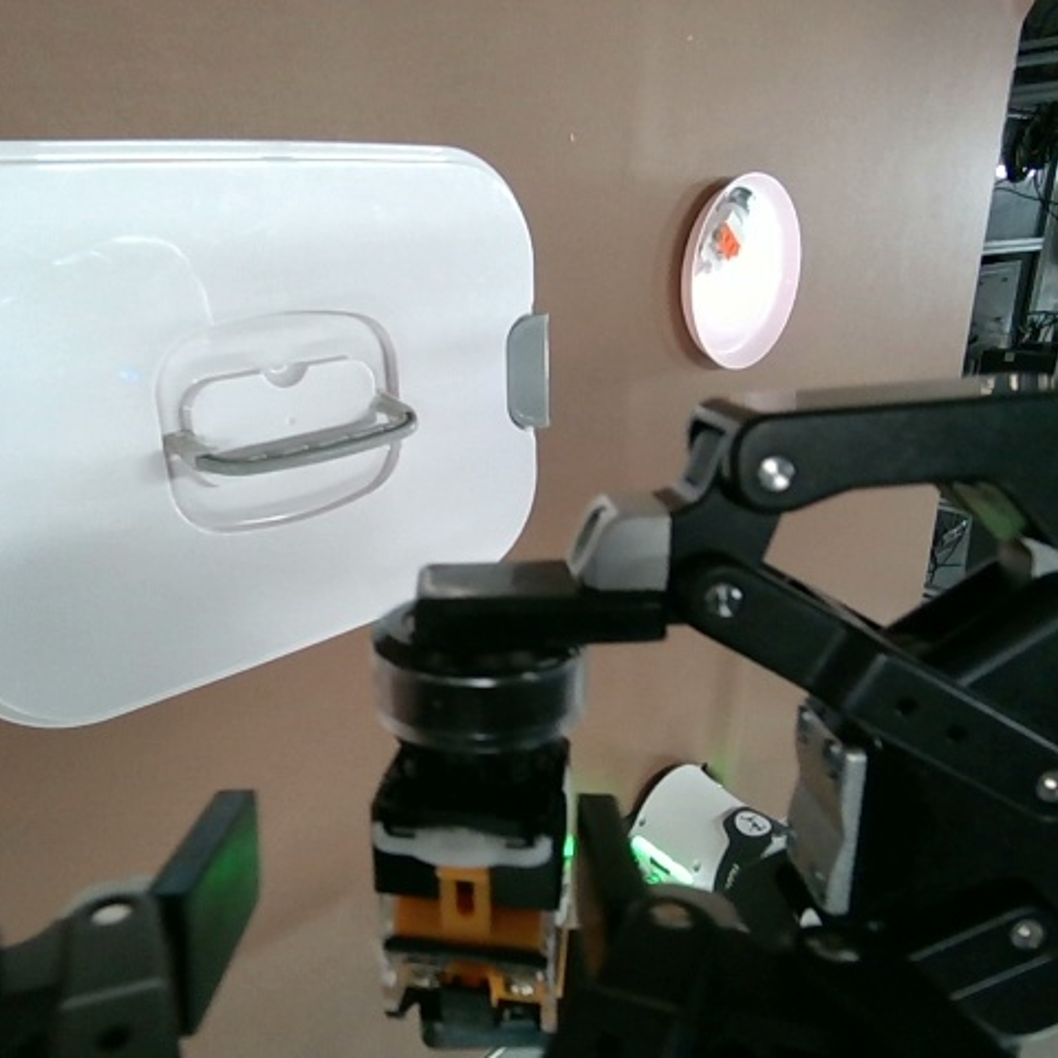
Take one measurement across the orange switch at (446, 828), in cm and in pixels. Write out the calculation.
Real size: about 3.1 cm
Endpoints: (371, 828), (567, 830)
Apparent size = sqrt((567 - 371)^2 + (830 - 828)^2) = 196 px
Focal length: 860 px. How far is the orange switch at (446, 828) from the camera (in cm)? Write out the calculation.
Distance from the camera = focal length * real size / apparent size = 860 * 3.1 / 196 = 13.6 cm
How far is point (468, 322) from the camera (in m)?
0.458
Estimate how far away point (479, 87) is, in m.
0.603
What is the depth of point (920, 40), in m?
0.971
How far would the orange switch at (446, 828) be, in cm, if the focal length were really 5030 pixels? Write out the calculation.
Distance from the camera = focal length * real size / apparent size = 5030 * 3.1 / 196 = 79.6 cm
